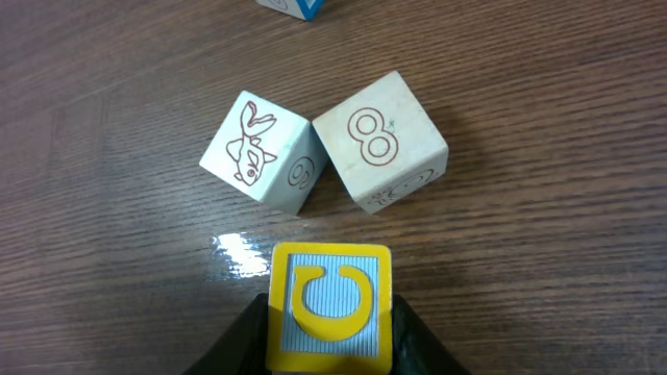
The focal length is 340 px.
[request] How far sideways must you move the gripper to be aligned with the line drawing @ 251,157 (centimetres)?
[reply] 2.5 cm left
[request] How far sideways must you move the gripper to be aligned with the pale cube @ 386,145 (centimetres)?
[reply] 1.6 cm right
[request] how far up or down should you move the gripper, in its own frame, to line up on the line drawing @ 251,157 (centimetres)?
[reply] 3.5 cm up
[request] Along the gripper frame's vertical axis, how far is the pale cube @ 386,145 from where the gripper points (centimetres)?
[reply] 4.2 cm up
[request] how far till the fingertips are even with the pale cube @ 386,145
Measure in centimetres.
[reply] 2.0 cm
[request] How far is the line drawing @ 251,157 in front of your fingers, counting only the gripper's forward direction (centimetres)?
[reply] 3.0 cm
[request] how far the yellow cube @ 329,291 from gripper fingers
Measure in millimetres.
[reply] 17 mm
